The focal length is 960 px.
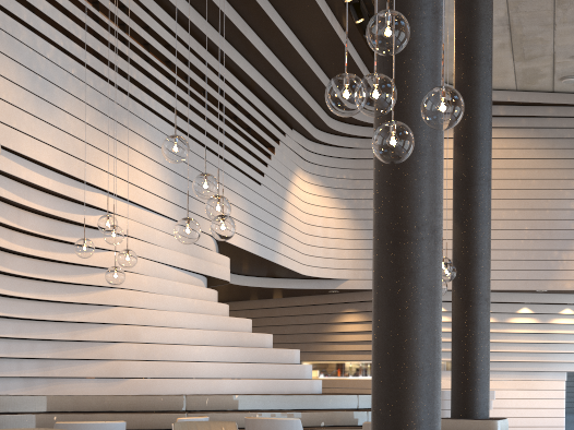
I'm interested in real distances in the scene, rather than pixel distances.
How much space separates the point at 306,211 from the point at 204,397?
7.37 m

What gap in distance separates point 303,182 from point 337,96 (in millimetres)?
13002

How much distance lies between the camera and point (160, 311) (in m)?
10.1

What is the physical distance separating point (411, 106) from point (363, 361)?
544 inches

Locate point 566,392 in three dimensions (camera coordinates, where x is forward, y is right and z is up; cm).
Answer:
(3287, 973, -609)

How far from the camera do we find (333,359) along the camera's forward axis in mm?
18567

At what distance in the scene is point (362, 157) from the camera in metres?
17.7

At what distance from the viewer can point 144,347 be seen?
9.80m

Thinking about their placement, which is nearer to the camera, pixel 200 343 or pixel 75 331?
pixel 75 331

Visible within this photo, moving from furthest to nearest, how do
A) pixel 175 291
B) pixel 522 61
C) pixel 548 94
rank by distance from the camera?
pixel 548 94
pixel 522 61
pixel 175 291

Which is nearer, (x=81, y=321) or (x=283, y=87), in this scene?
(x=81, y=321)

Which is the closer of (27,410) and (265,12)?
(27,410)

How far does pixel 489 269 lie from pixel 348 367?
31.9ft

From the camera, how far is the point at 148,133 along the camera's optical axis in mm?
10521

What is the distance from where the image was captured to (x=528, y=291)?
17604 millimetres

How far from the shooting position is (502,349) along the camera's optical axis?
18.2 meters

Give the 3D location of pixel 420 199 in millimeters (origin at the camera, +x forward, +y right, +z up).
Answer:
(5124, 699, 78)

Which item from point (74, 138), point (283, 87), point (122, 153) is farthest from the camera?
point (283, 87)

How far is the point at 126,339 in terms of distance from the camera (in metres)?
9.67

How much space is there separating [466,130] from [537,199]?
8.39 meters

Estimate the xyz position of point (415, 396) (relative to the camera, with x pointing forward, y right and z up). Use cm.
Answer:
(495, 67, -94)

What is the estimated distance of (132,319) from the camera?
9.77 meters

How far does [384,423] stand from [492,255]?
1275 cm
